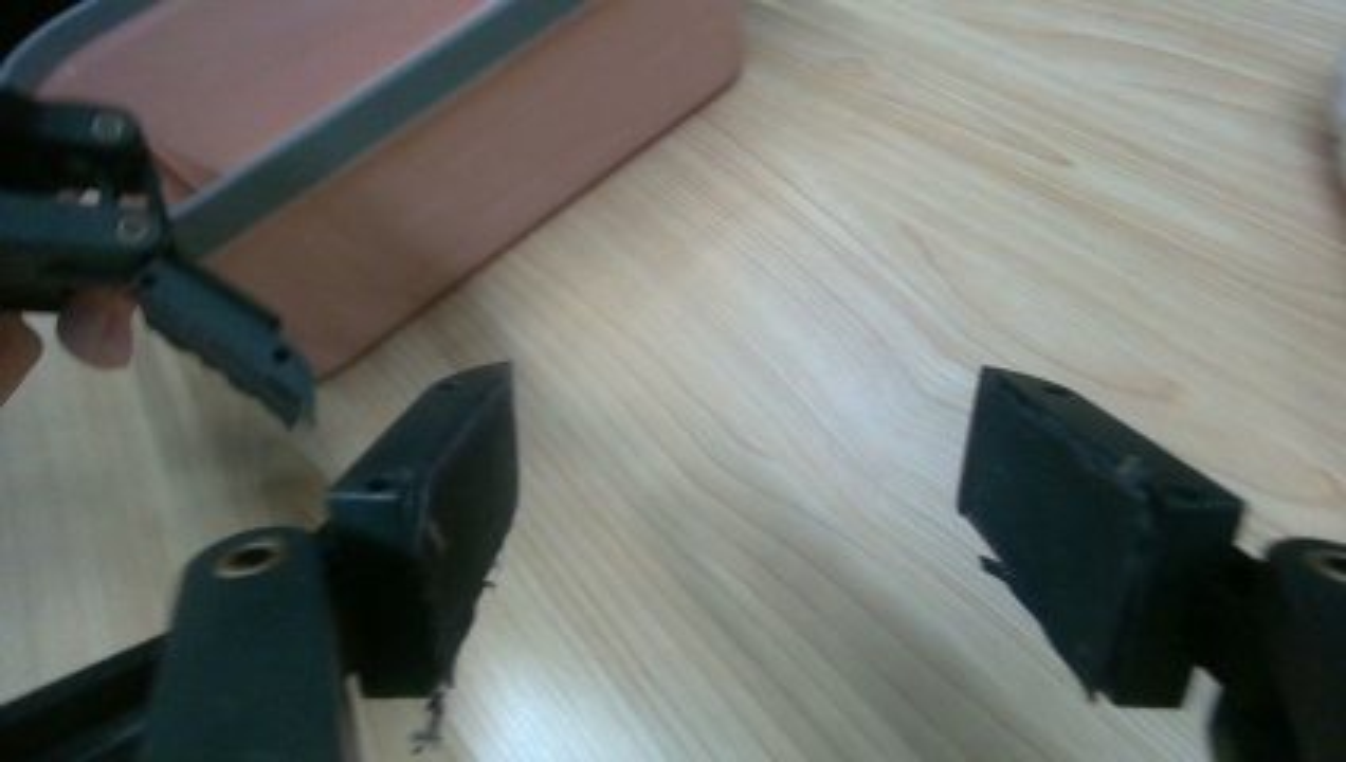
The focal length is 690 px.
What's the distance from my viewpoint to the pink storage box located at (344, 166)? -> 212 mm
